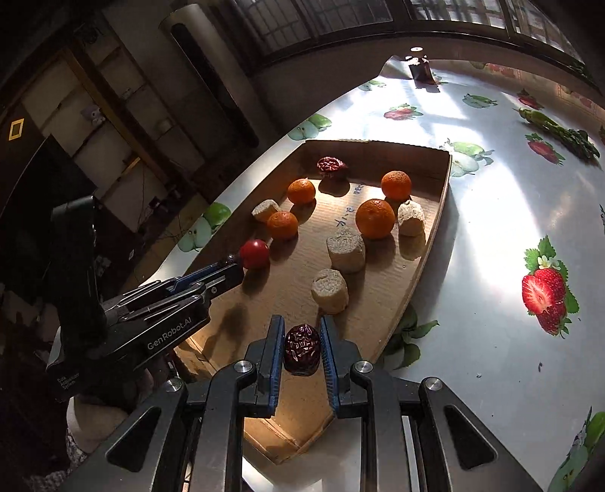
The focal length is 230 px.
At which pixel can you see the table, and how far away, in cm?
(492, 227), 16.0 cm

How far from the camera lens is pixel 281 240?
252 mm

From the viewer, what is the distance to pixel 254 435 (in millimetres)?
140

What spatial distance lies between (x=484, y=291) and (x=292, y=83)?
1888mm

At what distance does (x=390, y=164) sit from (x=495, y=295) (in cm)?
18.0

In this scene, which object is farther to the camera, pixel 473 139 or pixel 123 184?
pixel 123 184

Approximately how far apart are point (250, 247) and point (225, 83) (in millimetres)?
1791

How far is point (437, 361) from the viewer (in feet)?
0.429

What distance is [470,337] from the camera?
127 mm

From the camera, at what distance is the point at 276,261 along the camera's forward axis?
0.784 feet

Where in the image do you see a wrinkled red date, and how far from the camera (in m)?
[301,350], 0.104 m

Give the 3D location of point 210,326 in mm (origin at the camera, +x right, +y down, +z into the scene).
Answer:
(-94, 69, 227)

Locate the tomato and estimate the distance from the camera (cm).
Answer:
(254, 254), 22.6 cm

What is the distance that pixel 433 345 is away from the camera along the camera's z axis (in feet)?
0.454

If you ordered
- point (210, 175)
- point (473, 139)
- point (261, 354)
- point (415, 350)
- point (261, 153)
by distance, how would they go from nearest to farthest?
point (261, 354) → point (415, 350) → point (473, 139) → point (210, 175) → point (261, 153)

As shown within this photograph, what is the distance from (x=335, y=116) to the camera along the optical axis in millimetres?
384

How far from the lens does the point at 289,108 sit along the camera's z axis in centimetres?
164.7

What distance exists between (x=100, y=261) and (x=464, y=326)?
2.219 meters

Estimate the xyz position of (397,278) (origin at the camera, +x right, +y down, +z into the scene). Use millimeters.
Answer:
(80, 14, 177)

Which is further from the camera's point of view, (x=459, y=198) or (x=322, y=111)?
(x=322, y=111)
